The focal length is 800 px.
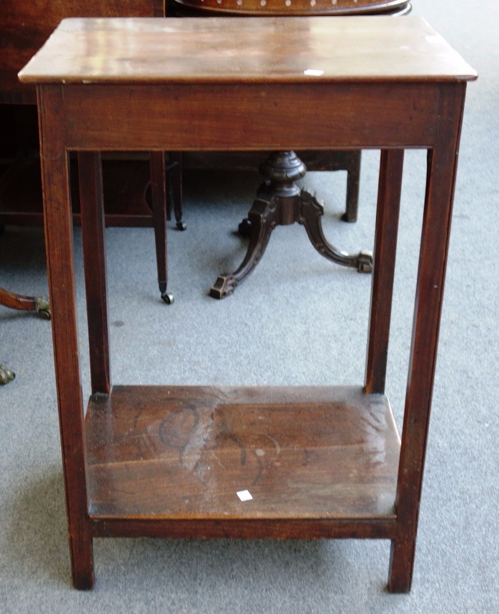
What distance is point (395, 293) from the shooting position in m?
2.22

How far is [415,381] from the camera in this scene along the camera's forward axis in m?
1.12

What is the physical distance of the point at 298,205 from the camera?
2244 millimetres

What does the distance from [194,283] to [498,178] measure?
1.36 metres

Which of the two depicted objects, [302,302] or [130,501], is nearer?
[130,501]

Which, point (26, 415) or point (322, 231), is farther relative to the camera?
point (322, 231)

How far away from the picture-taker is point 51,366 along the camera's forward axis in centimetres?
187

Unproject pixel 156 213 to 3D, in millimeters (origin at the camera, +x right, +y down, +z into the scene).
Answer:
(-243, -245, 2098)

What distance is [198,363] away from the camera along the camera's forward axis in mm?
1896

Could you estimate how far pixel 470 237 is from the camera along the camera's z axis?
252cm

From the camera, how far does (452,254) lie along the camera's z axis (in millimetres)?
2398

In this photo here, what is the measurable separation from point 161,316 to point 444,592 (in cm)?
106

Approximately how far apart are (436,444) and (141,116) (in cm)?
98

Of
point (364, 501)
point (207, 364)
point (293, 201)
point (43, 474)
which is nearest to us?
point (364, 501)

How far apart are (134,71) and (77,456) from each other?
0.56m

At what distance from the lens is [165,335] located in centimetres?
201

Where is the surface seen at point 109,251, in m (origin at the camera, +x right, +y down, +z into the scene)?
(-0.42, -0.17, 2.44)

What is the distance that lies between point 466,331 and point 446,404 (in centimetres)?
35

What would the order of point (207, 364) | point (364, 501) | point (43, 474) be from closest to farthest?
point (364, 501), point (43, 474), point (207, 364)

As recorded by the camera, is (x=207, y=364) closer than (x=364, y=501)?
No

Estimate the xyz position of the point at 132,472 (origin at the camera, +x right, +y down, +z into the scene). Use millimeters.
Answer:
(-192, 270, 1312)

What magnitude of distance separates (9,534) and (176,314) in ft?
2.72

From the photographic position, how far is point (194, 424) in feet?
4.69
